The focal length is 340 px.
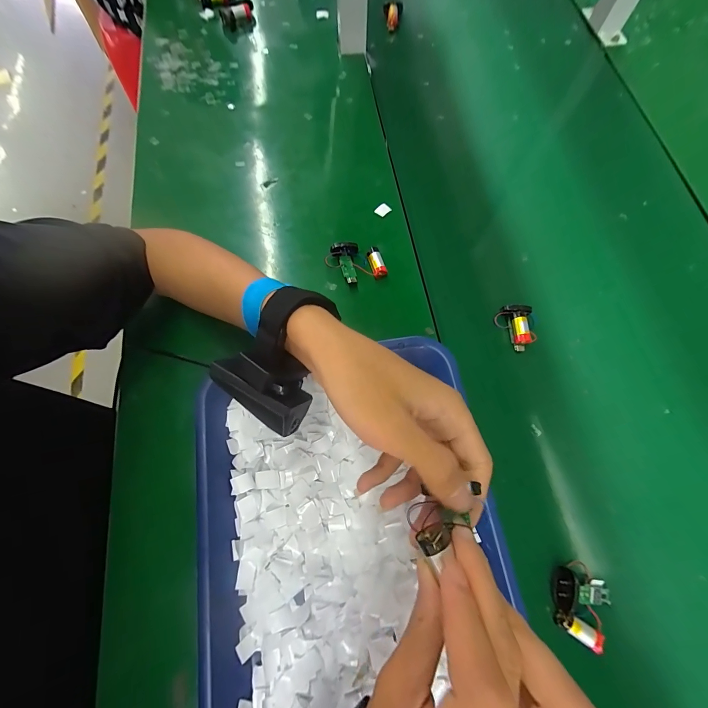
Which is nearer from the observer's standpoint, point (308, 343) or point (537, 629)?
point (308, 343)

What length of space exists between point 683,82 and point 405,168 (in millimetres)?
437

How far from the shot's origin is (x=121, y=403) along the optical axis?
339 mm

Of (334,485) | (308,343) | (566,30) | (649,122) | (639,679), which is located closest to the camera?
(308,343)

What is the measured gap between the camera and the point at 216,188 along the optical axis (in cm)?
44.6

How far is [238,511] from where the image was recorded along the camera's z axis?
0.299 metres

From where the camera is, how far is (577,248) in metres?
0.611

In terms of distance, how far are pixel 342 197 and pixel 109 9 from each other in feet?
3.374

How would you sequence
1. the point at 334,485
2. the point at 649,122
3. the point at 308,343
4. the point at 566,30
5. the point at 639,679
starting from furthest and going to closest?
the point at 566,30, the point at 649,122, the point at 639,679, the point at 334,485, the point at 308,343

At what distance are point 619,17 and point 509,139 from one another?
0.227 metres

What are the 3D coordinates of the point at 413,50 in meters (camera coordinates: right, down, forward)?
(0.091, -0.466, 0.515)

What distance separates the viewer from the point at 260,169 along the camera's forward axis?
0.448 m

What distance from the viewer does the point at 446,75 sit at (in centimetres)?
53.0

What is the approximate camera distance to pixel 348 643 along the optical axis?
10.58 inches

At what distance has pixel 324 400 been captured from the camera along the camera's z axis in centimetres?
33.0

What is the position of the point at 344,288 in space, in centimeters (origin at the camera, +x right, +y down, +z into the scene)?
(-1.1, -7.8, 39.8)

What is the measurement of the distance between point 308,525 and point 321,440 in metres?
0.073

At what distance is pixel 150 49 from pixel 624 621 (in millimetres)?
1098

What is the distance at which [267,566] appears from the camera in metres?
0.290

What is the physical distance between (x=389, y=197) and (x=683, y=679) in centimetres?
70.6

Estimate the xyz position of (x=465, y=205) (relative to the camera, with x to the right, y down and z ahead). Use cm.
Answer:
(23.4, -31.0, 70.1)

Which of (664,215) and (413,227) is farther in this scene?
(413,227)

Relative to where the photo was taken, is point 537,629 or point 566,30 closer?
point 537,629
